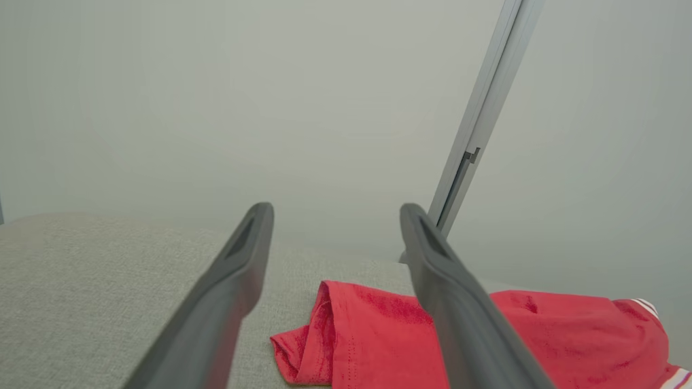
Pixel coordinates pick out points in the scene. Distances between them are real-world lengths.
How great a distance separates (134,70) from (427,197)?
0.632 m

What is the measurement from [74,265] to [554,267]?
90.2 cm

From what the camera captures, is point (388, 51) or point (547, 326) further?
point (388, 51)

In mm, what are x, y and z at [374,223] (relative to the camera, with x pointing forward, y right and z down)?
(744, 61, 65)

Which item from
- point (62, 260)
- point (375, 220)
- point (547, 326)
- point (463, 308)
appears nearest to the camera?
point (463, 308)

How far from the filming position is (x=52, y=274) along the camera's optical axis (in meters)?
0.302

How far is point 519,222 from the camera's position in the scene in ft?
2.449

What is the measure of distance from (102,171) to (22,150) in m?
0.176

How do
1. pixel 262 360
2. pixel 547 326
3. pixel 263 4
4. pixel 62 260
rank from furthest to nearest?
pixel 263 4 > pixel 62 260 > pixel 547 326 > pixel 262 360

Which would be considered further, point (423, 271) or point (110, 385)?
point (110, 385)

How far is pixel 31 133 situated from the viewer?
663mm

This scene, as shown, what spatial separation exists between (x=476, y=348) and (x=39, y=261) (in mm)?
413

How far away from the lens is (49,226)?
0.383 meters

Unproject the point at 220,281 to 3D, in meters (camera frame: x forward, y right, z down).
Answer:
(0.074, -0.028, 0.019)

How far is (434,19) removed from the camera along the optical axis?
0.593 metres

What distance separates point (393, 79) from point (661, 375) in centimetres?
55.3

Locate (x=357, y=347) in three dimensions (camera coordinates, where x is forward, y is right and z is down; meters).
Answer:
(0.273, 0.009, 0.125)

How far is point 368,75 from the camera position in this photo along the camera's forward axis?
62.8 centimetres

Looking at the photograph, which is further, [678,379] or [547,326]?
[678,379]

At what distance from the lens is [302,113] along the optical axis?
654 millimetres

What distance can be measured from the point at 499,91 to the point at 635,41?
268 mm

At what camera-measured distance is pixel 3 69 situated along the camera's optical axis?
2.011 feet

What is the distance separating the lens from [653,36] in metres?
0.600
